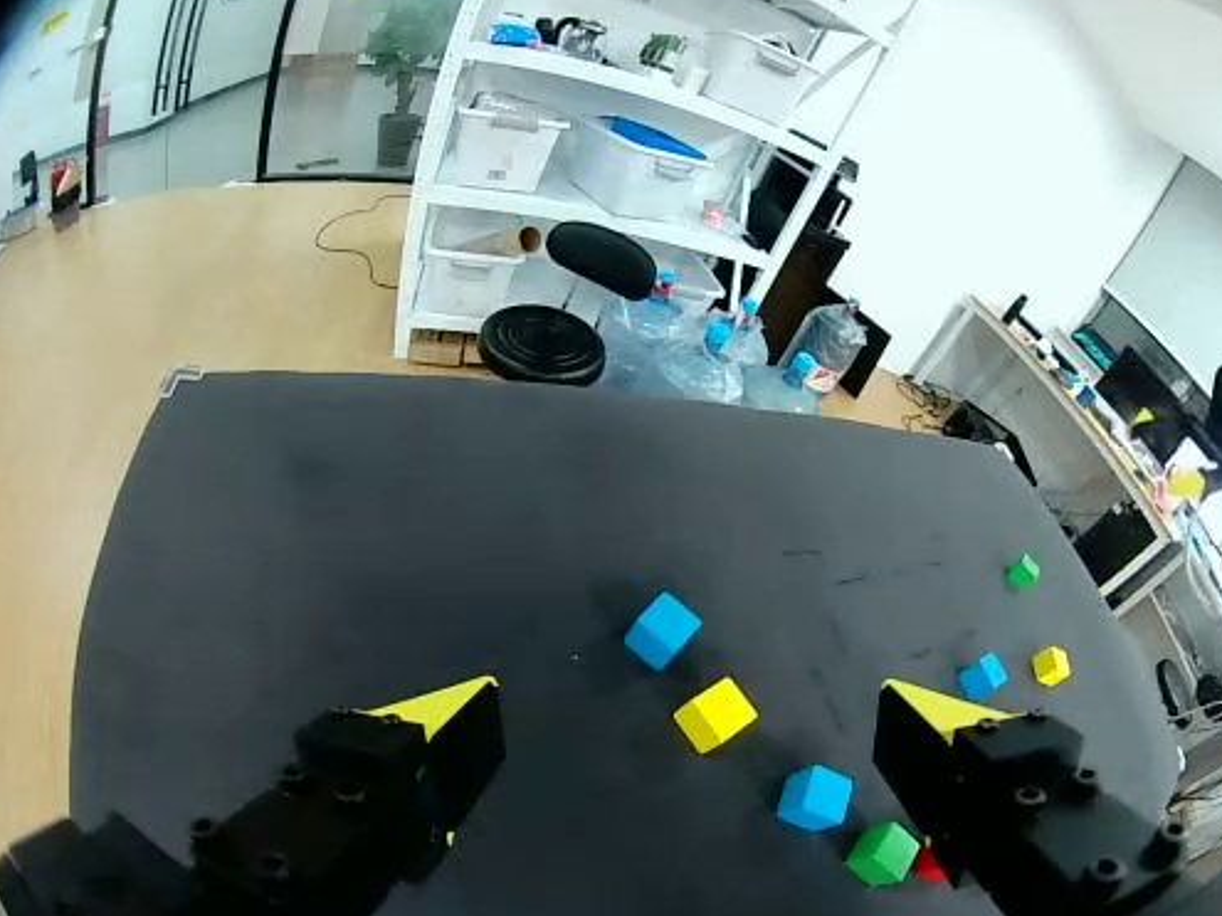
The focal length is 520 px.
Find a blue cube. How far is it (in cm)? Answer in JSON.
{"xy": [667, 623], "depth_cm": 29.3}
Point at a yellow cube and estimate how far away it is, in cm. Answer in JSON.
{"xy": [717, 714], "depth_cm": 26.7}
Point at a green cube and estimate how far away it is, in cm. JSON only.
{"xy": [880, 857], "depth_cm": 23.5}
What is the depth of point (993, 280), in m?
2.319
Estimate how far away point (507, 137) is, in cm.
101.8
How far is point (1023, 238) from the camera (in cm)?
210.8
